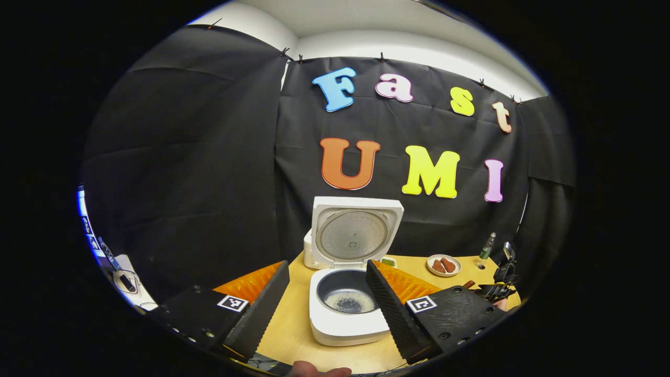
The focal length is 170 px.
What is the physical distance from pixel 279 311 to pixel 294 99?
3.653ft

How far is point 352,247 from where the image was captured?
0.443 meters

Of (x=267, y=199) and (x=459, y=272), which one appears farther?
(x=267, y=199)

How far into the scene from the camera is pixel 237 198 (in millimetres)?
671

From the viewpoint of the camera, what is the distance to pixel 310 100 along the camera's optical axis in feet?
2.713

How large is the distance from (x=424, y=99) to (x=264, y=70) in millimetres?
901

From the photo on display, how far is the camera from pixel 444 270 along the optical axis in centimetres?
53.7

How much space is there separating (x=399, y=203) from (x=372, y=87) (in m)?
0.785

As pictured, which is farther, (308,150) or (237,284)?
(308,150)

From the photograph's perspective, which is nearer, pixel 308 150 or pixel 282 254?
pixel 308 150

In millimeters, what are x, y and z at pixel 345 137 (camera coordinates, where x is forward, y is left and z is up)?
(838, -61, 314)

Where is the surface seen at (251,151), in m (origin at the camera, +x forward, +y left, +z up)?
(0.706, 0.392, 0.213)

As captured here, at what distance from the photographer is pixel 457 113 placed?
66.0 cm

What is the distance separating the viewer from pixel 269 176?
825 millimetres

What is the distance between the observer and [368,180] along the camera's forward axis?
85.0 centimetres

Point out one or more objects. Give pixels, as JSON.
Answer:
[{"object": "white rice cooker", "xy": [343, 324]}]

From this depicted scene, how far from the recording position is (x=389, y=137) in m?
0.798

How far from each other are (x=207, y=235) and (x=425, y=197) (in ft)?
3.525
